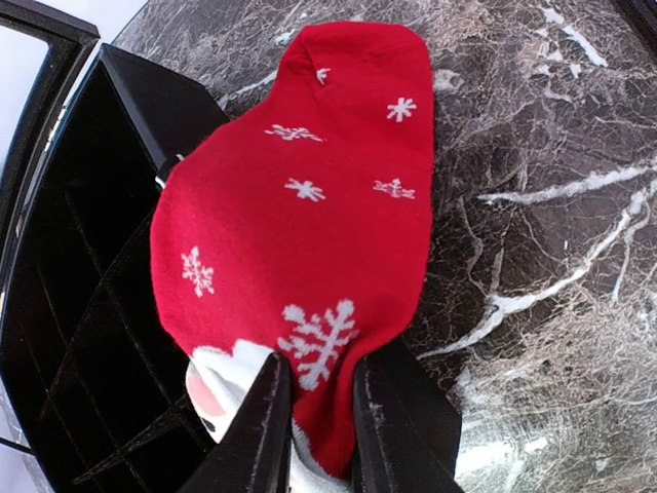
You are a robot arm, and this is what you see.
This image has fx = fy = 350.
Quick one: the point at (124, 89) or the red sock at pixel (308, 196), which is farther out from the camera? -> The point at (124, 89) lies farther out.
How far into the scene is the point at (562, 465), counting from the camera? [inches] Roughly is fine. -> The camera is 5 in from the point at (562, 465).
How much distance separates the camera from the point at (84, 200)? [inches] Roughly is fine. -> Around 7 in.
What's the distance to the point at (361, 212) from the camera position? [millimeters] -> Estimated at 104 mm.
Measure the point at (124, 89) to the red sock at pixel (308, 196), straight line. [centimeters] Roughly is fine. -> It's about 10 cm.
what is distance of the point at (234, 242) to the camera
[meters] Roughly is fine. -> It's about 0.09 m away.
